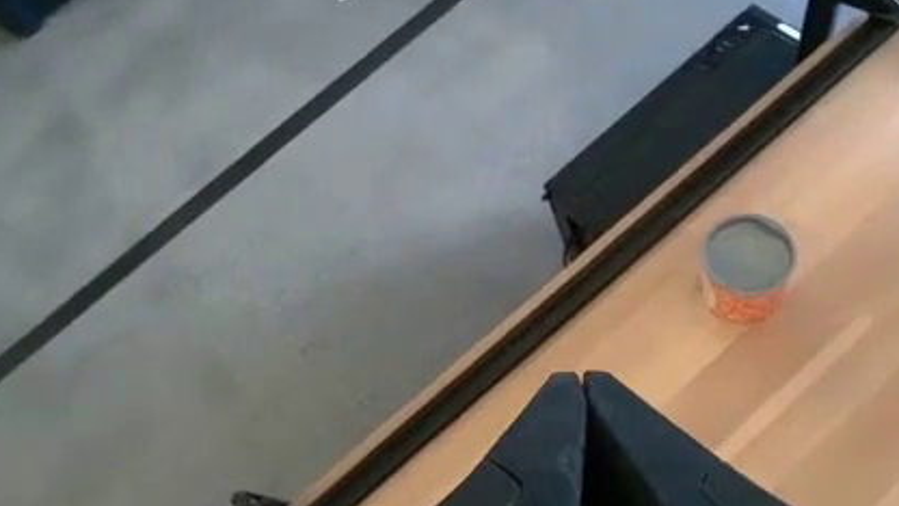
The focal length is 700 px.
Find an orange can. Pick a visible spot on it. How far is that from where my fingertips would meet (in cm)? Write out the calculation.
Where the fingertips would meet: pixel (576, 403), depth ≈ 11.0 cm
Orange can: pixel (748, 245), depth ≈ 50.2 cm
Forward = object depth - fingertip depth = 50.2 - 11.0 = 39.2 cm
Right of the fingertips ≈ 16.0 cm
Down from the fingertips ≈ -4.5 cm
Total distance = √(forward² + right² + down²) = √(39.2² + 16.0² + (-4.5)²) = 42.6 cm
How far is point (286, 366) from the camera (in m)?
1.578
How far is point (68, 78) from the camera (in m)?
2.203
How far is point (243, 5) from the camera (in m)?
2.155
